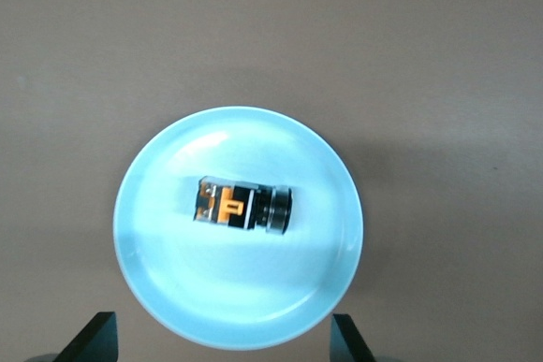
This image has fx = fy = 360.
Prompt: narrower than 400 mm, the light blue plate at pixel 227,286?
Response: yes

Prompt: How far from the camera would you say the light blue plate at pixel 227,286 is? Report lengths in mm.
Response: ~291 mm

